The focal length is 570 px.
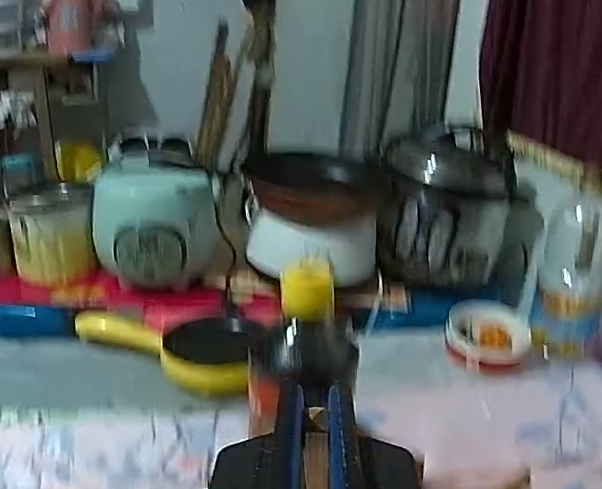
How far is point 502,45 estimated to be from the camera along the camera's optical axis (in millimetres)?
1009

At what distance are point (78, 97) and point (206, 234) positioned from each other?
1.327m

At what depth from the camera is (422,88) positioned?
2292 mm

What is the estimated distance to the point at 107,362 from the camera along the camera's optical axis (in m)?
0.739

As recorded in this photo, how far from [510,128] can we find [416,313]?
1.395 ft

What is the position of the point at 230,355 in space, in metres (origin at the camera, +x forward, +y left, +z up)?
(0.702, 0.089, -0.139)

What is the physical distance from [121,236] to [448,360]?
20.78 inches

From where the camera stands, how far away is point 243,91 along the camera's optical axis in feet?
7.555

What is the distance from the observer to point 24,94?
1.768 meters

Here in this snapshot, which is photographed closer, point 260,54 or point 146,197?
point 146,197

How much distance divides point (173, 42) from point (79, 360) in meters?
1.814

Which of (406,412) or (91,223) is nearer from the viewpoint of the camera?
(406,412)

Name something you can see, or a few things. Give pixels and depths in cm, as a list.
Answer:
- yellow cap (305, 310): 36.1 cm

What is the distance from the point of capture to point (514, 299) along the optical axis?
3.395 ft

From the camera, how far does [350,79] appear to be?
2.245m

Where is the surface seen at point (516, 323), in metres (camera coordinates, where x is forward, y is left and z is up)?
(0.756, -0.303, -0.110)

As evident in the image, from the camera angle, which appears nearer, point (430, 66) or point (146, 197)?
point (146, 197)

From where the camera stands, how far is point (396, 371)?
0.750 m
